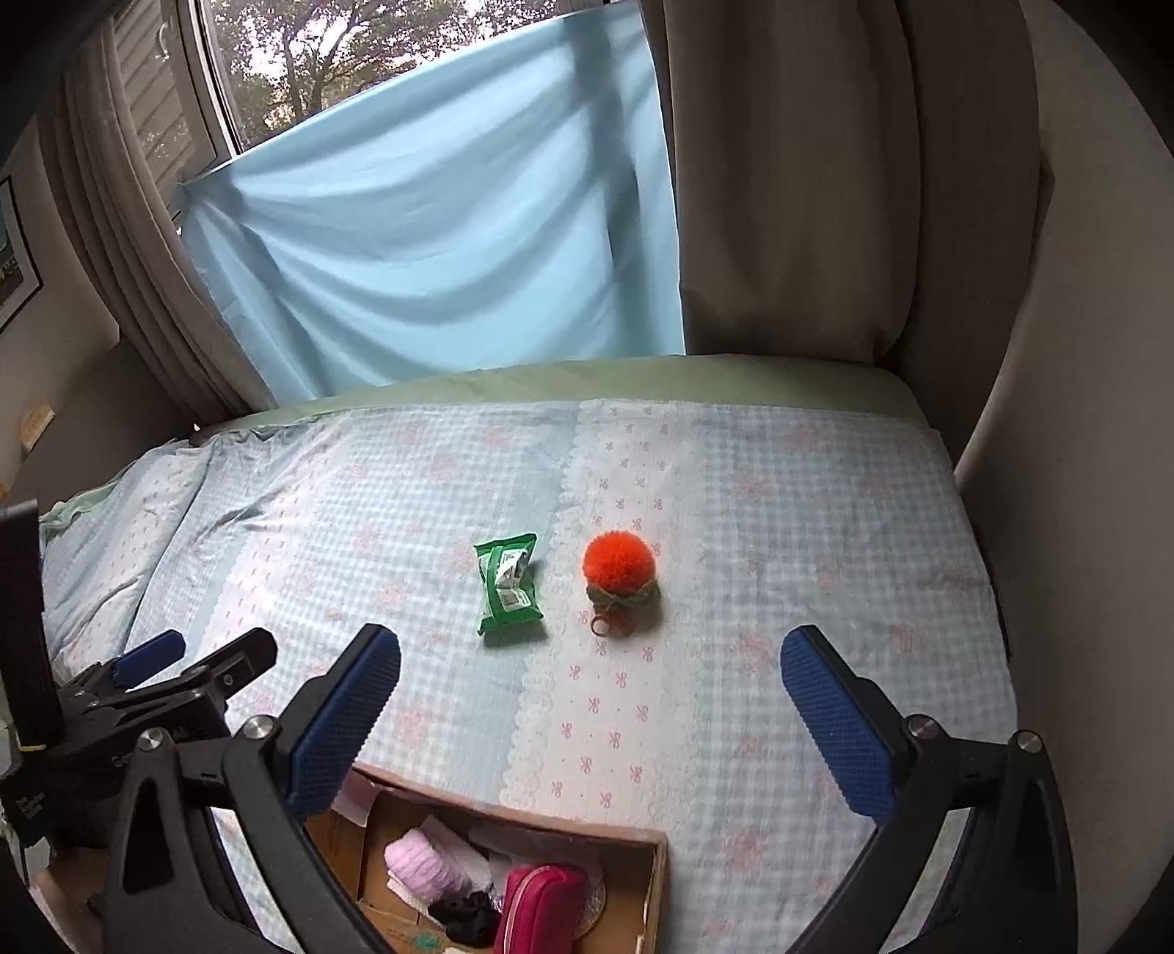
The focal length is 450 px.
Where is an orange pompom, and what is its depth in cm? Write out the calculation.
Pixel: (617, 561)
Edges: (582, 564), (654, 564)
Span in pixels = 654 - 582 = 72 px
True span ≈ 7.2 cm
Distance = focal length · true span / span in pixels = 450 · 7.2 / 72 = 45.0 cm
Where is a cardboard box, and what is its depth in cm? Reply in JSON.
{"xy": [633, 856], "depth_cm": 30.3}
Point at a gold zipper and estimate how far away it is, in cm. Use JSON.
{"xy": [527, 879], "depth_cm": 24.7}
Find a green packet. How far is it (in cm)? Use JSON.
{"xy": [503, 561], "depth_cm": 49.0}
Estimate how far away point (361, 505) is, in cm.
64.2
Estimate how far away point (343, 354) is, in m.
1.07
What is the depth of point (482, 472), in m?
0.63
